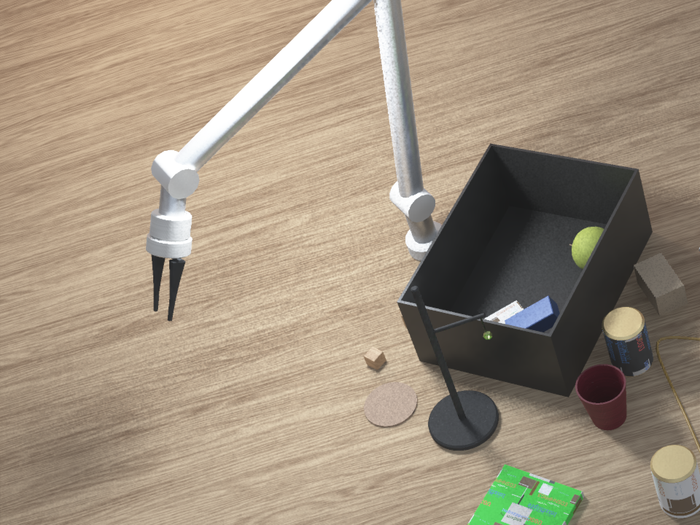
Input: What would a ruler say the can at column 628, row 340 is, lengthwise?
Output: 0.13 meters
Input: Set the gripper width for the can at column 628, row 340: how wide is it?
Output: 0.07 meters
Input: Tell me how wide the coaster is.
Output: 0.10 meters
